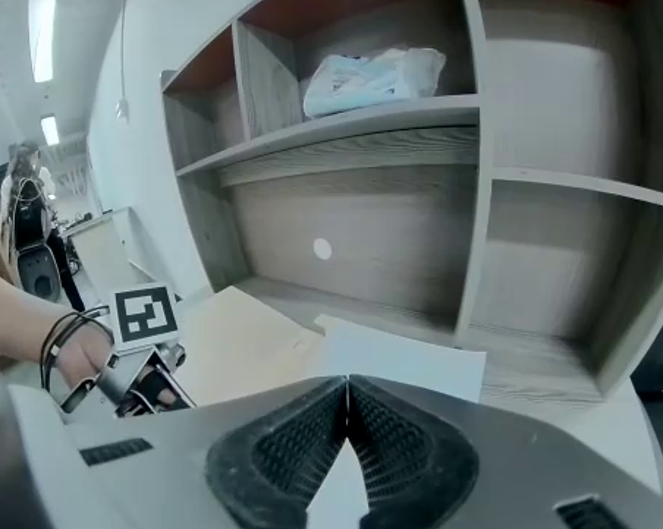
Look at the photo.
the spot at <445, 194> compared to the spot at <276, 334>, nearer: the spot at <445, 194>
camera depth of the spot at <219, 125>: 50.6 cm
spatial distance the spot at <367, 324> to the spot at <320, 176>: 30.8 cm
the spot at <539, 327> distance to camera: 29.9 cm
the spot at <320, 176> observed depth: 42.3 cm
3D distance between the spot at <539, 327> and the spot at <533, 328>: 1.1 cm
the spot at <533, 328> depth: 30.6 cm
